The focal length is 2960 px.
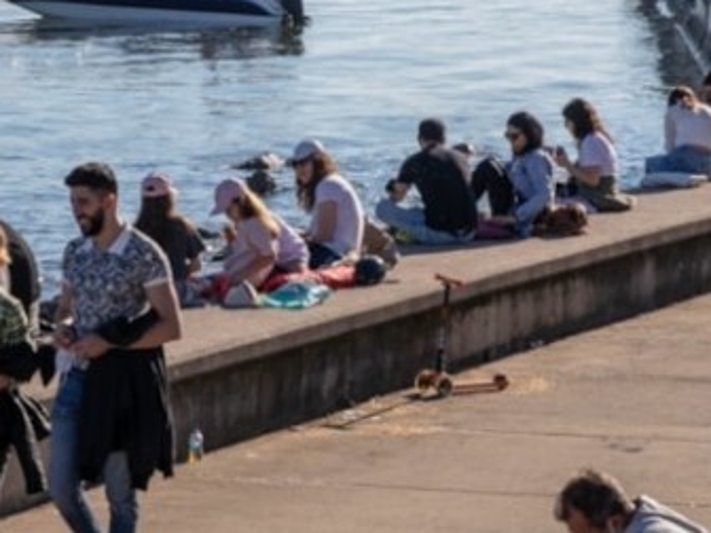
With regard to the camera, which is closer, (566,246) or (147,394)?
(147,394)

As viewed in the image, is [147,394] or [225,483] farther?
[225,483]

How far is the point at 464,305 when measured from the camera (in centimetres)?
1638

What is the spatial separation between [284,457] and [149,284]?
4031mm

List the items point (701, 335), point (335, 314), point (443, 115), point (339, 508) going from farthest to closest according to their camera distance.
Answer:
point (443, 115) > point (701, 335) > point (335, 314) > point (339, 508)

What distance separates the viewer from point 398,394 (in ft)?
51.5

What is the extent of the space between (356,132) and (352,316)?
33186mm

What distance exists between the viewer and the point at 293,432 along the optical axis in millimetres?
14535

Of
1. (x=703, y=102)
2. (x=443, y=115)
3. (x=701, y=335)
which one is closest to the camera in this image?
(x=701, y=335)

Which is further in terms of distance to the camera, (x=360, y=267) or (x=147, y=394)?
(x=360, y=267)

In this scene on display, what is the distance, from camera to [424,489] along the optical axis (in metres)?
13.0

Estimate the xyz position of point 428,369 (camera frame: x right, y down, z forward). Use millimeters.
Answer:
(395, 555, 16041)

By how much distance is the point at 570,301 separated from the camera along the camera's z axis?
17.7 metres

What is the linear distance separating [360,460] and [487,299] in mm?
2924

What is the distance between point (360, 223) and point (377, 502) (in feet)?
14.0

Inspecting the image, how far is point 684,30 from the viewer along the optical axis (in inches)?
2434

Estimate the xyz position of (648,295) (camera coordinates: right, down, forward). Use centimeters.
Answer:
(186, 18, 1879)

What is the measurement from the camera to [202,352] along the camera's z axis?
44.8ft

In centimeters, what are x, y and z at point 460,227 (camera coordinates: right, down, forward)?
(64, -24, 1812)

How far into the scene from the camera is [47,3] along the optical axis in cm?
7152

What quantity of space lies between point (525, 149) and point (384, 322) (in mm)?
3558

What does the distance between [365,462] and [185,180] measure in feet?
91.0

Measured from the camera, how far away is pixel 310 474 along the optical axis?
1350 centimetres
